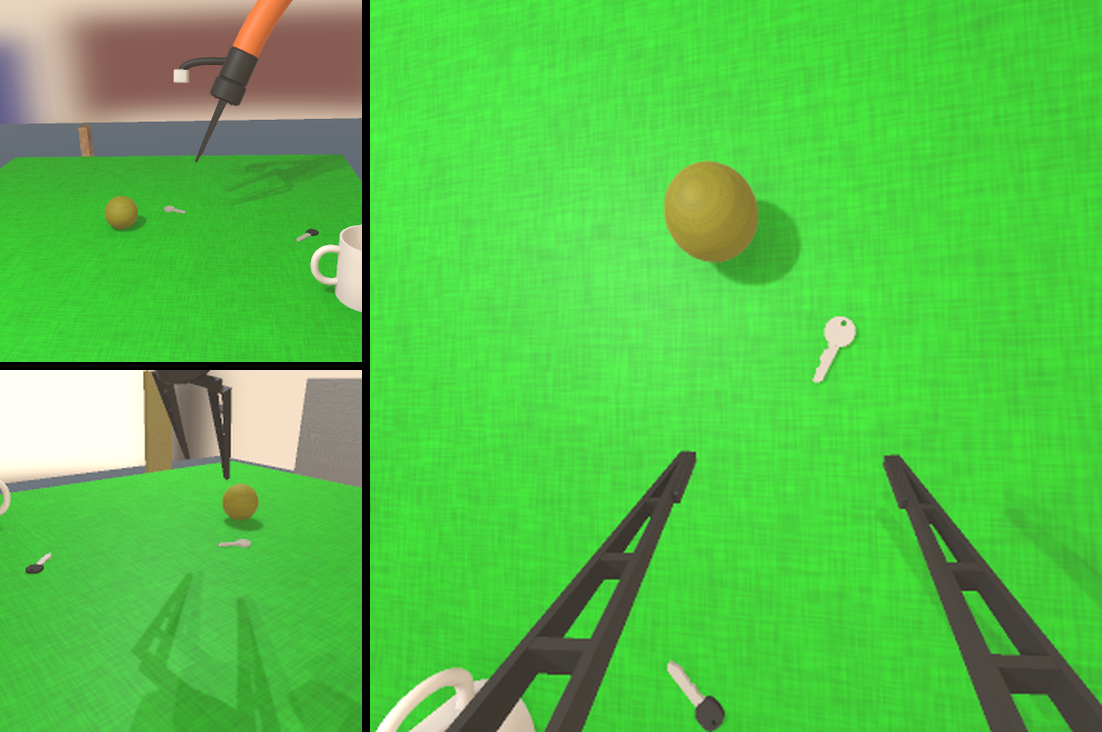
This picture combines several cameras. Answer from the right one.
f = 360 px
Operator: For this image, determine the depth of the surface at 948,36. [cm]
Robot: It's about 22.6 centimetres away.
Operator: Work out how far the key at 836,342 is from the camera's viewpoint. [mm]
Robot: It's about 238 millimetres away.
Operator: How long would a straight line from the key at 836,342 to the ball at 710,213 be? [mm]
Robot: About 114 millimetres apart.
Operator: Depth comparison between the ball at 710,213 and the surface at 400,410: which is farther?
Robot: The surface at 400,410, I'd say.
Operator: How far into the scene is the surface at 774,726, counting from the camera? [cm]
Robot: About 24.4 centimetres.
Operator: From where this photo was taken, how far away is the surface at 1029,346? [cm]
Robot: It's about 20.4 centimetres away.
